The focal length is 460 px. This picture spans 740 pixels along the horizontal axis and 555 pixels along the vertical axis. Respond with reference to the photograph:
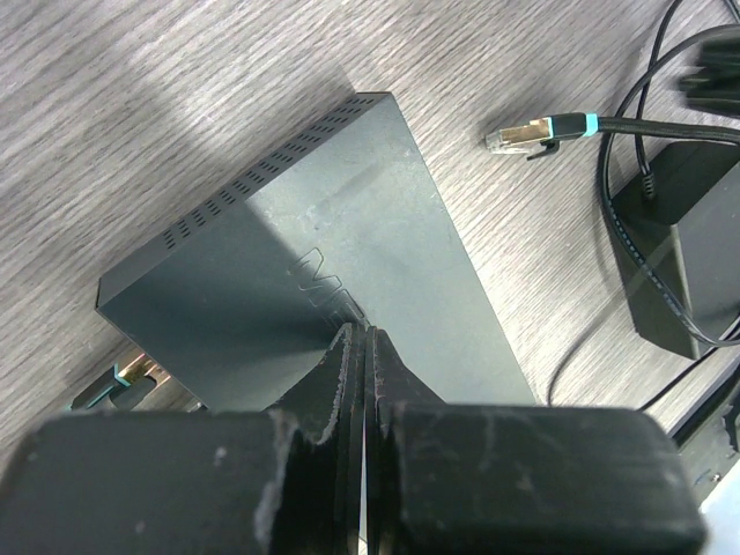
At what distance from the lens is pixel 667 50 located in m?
0.212

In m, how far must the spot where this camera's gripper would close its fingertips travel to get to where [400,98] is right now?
0.083

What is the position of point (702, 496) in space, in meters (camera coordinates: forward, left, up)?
(0.434, -0.321, -0.209)

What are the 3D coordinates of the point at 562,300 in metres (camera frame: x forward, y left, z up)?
(0.238, -0.101, -0.011)

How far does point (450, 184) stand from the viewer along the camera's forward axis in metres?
0.180

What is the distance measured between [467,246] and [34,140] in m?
0.152

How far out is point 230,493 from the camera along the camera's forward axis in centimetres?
3.0

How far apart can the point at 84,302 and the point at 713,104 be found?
0.711 ft

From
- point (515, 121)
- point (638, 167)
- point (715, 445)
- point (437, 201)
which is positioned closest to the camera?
point (437, 201)

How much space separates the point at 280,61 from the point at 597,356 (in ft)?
0.788

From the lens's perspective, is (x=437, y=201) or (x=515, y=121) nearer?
(x=437, y=201)

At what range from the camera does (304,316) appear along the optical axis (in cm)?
14.0

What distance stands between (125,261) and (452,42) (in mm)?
131

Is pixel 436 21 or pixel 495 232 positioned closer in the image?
pixel 436 21

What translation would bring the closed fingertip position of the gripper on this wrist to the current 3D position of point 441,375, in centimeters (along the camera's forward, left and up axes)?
(2.8, -3.1, -1.9)

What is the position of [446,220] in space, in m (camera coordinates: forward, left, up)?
(0.153, -0.026, 0.020)

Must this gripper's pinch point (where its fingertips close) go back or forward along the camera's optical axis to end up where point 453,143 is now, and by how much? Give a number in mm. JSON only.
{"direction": "forward", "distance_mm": 25}

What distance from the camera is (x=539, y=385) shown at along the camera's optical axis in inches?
10.01

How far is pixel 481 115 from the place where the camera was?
6.92 inches

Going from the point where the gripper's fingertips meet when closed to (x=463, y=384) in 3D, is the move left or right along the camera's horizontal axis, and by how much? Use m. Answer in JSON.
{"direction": "right", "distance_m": 0.041}

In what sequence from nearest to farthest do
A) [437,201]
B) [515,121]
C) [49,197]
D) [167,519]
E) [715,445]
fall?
[167,519] → [49,197] → [437,201] → [515,121] → [715,445]

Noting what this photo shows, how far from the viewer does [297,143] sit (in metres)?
0.136

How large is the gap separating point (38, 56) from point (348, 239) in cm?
9.1

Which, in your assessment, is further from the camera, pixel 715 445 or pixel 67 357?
pixel 715 445

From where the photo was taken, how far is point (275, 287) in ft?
0.435

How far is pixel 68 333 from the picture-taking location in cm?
13.4
